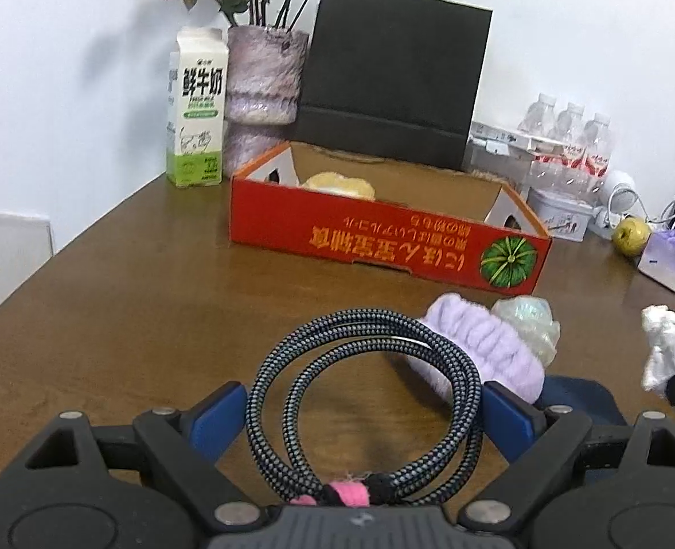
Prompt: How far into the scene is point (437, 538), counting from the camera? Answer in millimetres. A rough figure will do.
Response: 52 mm

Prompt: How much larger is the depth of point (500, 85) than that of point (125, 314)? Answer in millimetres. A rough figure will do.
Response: 356 mm

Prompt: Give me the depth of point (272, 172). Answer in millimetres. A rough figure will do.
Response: 520 mm

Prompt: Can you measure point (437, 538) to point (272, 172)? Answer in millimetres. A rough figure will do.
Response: 505 mm

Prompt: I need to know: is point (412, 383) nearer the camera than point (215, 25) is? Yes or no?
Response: Yes

